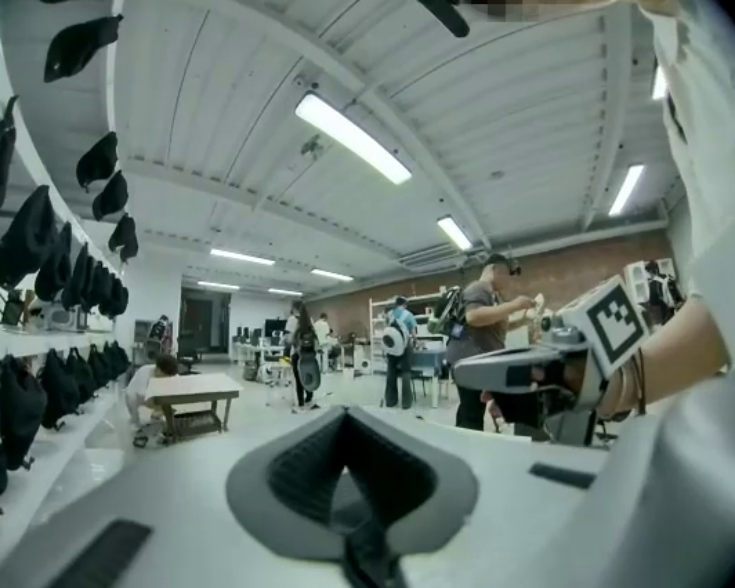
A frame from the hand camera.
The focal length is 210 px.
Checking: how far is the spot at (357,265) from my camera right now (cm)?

~485.9 centimeters.

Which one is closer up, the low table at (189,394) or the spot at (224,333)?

The low table at (189,394).

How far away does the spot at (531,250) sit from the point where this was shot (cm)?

~349.8 centimeters.

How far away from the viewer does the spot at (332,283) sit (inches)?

~199.9 inches.

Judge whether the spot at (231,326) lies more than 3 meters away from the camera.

Yes.

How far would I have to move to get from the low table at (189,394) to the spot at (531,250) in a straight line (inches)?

~205.3 inches.

